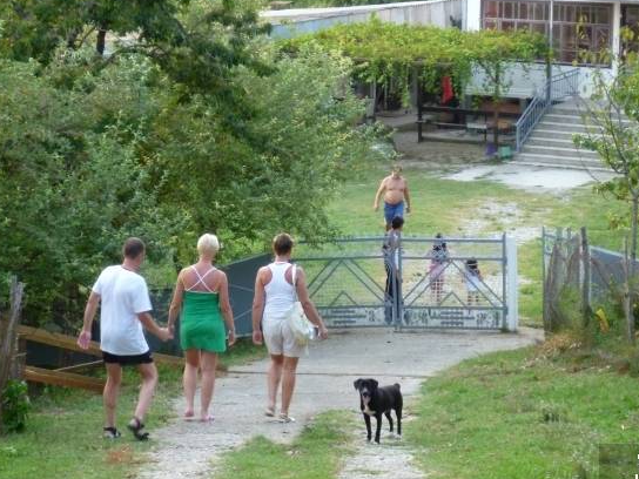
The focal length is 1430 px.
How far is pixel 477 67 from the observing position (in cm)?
3774

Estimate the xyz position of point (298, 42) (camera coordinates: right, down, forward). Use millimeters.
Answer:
(-490, -4686, 34072)

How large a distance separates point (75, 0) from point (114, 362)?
8.22 m

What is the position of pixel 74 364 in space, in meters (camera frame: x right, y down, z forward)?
(-2.75, 1.41, 16.21)

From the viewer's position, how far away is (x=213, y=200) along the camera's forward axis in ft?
62.2

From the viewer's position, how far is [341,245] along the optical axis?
20738 mm

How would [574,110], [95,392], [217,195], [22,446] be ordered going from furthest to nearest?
[574,110], [217,195], [95,392], [22,446]

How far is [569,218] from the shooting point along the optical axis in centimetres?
2921

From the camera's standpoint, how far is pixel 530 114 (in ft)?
123

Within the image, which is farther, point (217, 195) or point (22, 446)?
point (217, 195)

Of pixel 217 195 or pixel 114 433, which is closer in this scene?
pixel 114 433

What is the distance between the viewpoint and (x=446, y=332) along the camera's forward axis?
1947cm

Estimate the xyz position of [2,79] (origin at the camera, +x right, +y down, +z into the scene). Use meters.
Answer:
(-3.35, -1.70, 15.28)

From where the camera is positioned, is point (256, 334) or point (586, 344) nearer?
point (256, 334)

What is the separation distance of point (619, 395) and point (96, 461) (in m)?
4.75

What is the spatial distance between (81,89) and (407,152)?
21.6 meters

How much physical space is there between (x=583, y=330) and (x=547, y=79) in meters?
23.1

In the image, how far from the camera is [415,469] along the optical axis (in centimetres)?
1021

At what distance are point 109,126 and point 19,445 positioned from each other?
6.53 metres

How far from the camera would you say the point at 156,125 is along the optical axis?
742 inches

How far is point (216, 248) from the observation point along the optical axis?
471 inches

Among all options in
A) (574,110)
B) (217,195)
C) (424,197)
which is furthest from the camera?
(574,110)

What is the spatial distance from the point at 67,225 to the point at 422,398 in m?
4.32
